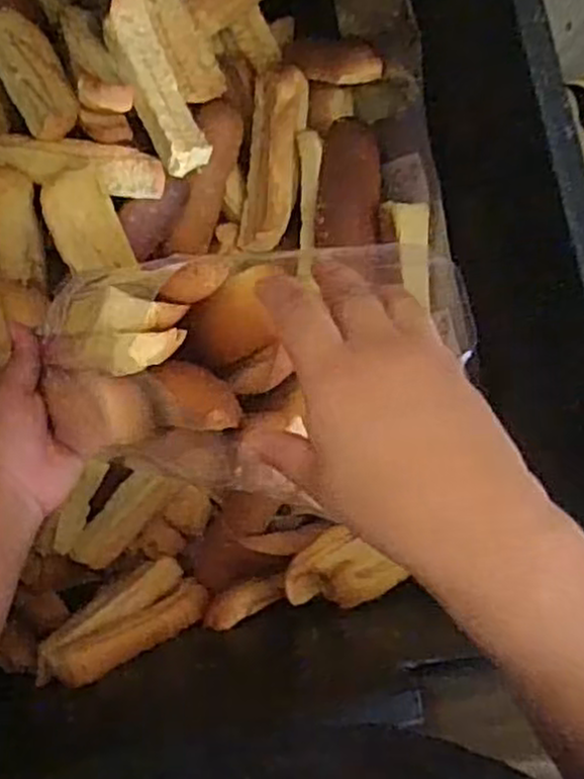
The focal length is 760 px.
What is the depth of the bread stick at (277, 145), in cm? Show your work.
Edges: (284, 64), (263, 251)
Real size: about 14.5 cm
Size in the image = sqrt((284 - 263)^2 + (251 - 64)^2) = 188 px
Depth = focal length * real size / size in the image = 760 * 14.5 / 188 = 58.6 cm
